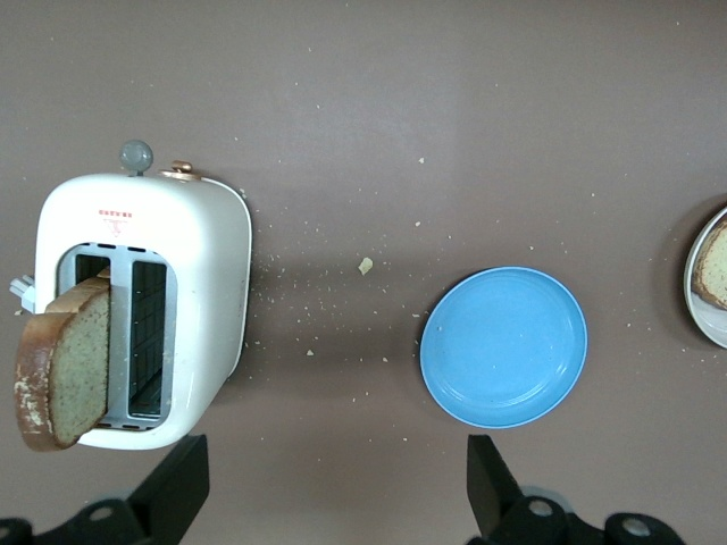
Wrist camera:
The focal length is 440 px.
(1) How far ahead of your fingertips is the toaster, counting only the way the gripper faces? Answer in a sentence.
Solution: Ignoring sideways offset, the toaster is ahead of the fingertips along the gripper's pointing direction by 16.8 centimeters.
(2) How far ahead, along the approach direction, is the bread slice at (61, 368) from the gripper fingers? Answer in a sentence.
Solution: Depth-wise, along the approach, the bread slice at (61, 368) lies in front of the fingers by 11.6 centimeters.
(3) What left-right and up-down translation of the end effector aligns it with the toaster, leaving depth alone? Answer in a sentence.
Solution: Aligning the claw with the toaster in the tool frame takes 13.5 centimeters to the left and 8.2 centimeters up.
